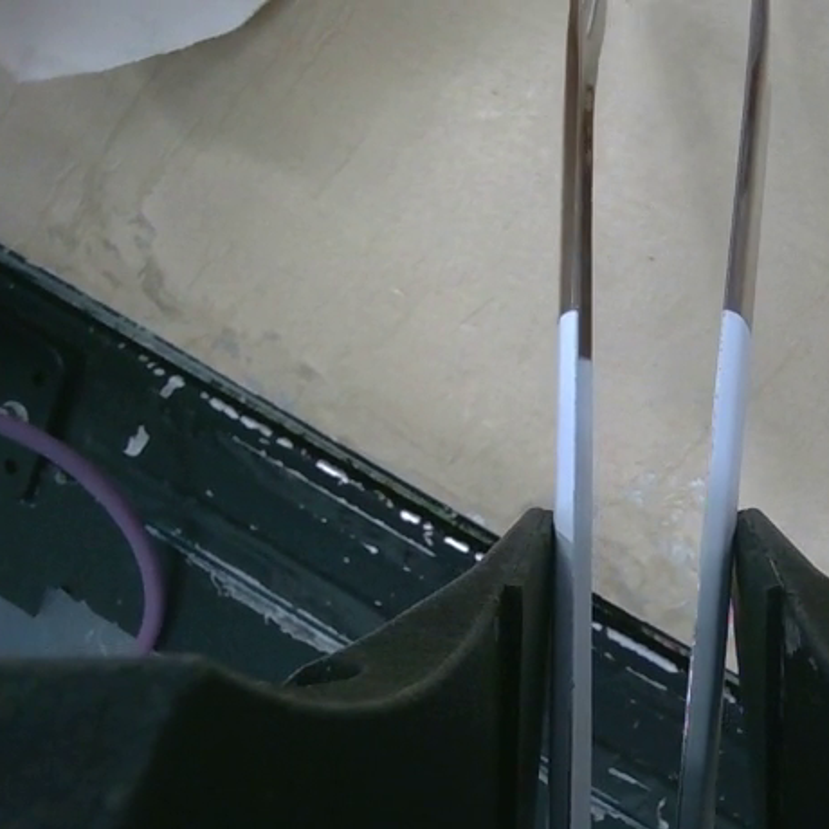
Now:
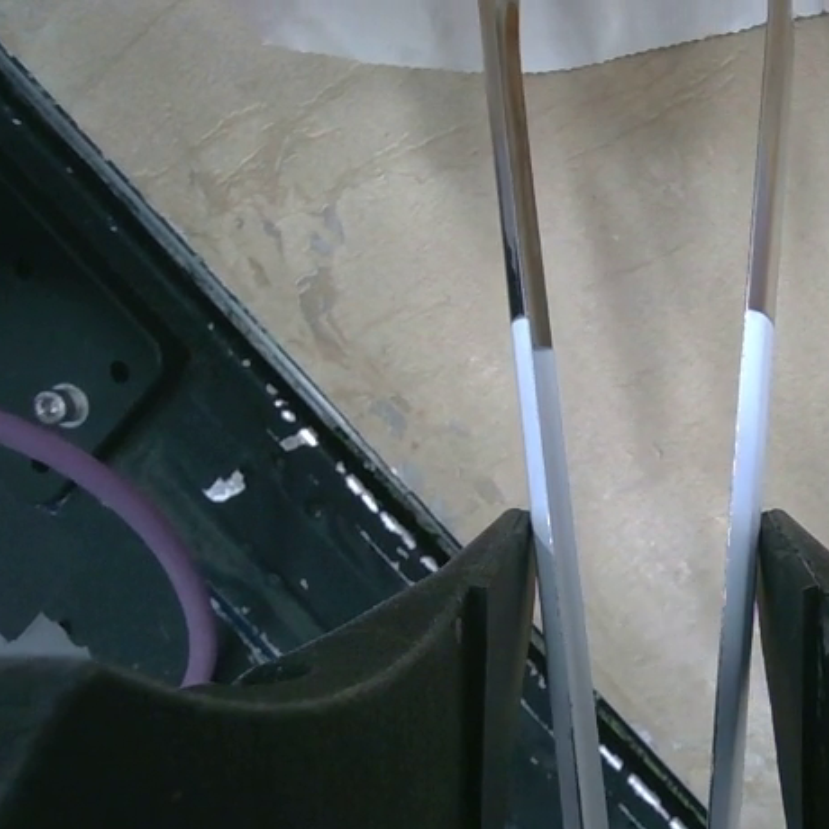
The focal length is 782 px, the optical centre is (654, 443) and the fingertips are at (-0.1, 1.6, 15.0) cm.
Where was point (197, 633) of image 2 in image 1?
[146, 566]
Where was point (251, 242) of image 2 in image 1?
[99, 259]
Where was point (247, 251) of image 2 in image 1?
[99, 267]
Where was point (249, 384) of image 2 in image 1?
[128, 359]
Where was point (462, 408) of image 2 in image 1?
[268, 318]
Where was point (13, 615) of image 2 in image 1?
[32, 595]
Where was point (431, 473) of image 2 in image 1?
[266, 375]
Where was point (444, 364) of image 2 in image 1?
[246, 292]
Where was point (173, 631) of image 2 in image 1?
[130, 567]
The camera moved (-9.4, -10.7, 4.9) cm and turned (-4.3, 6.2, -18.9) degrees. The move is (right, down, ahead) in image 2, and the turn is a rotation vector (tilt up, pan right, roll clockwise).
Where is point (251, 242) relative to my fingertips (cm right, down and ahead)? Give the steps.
Same point in image 1: (99, 259)
Lens distortion: small
Without the rotation = (99, 259) rotated by (4.3, -6.2, 18.9) degrees = (56, -29)
Shift in y = -29 - 242 = -271 px
Pixels from centre = -29 - 443 = -472 px
Depth = (focal length * move down - pixels from centre * move ahead) / shift = (782 * (-10.7) - (-472) * 4.9) / (-271) = (-8367.4 - (-2312.8)) / (-271) = -6054.6 / (-271) = 22.3 cm
Right of the camera ~ -11.6 cm
Down from the camera ~ -5.8 cm
Offset = (right, down, depth) - fingertips = (-11.6, -5.8, 22.3) - (-0.1, 1.6, 15.0) = (-11.5, -7.4, 7.3) cm
Between the fingers? no
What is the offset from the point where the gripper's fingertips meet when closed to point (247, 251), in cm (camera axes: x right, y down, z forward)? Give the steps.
Same point in image 1: (99, 267)
Lens distortion: small
Without the rotation = (99, 267) rotated by (4.3, -6.2, 18.9) degrees = (53, -20)
Shift in y = -20 - 251 = -271 px
Pixels from centre = -20 - 443 = -463 px
Depth = (focal length * move down - pixels from centre * move ahead) / shift = (782 * (-10.7) - (-463) * 4.9) / (-271) = (-8367.4 - (-2268.7)) / (-271) = -6098.7 / (-271) = 22.5 cm
Right of the camera = (x - centre x) * depth / focal length = (247 - 654) * 22.5 / 782 = -11.7 cm
Down from the camera = (y - centre y) * depth / focal length = (251 - 443) * 22.5 / 782 = -5.5 cm
Offset = (right, down, depth) - fingertips = (-11.7, -5.5, 22.5) - (-0.1, 1.6, 15.0) = (-11.6, -7.1, 7.5) cm
Between the fingers? no
